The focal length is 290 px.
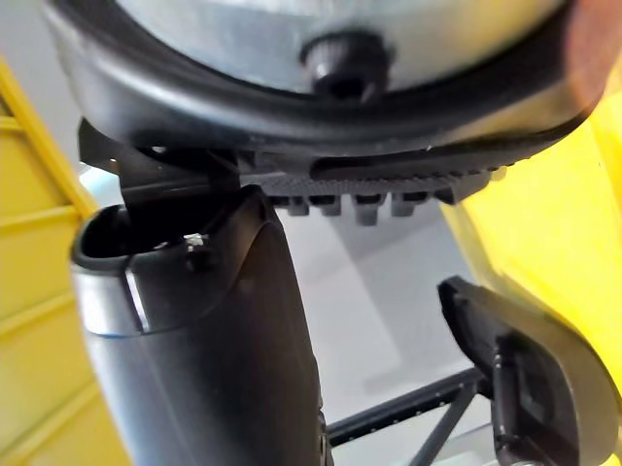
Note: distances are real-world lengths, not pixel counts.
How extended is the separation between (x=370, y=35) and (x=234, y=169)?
0.042 m

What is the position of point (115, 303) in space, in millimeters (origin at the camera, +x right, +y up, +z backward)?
(-33, -11, -48)

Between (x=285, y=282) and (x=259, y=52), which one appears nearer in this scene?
(x=259, y=52)

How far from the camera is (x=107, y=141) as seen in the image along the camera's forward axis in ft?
0.218

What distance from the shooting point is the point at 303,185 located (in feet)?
0.285

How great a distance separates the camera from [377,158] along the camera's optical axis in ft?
0.227

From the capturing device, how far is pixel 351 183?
0.085m

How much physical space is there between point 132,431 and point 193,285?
0.038 m

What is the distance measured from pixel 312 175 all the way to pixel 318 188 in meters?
0.015

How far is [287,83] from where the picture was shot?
56mm

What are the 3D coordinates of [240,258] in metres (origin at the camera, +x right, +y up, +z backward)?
(-0.015, -0.004, -0.057)

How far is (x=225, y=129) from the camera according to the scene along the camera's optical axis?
5.4 cm

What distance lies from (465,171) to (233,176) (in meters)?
0.056

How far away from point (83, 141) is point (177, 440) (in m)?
0.069

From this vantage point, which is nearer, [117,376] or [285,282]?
[117,376]

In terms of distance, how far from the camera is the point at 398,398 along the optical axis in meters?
0.693

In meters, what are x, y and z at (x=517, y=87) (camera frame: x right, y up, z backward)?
(0.036, 0.027, -0.052)

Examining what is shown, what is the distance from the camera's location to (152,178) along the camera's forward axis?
67mm

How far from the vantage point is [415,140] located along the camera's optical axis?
0.195 feet

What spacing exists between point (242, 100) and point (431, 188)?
0.183 feet
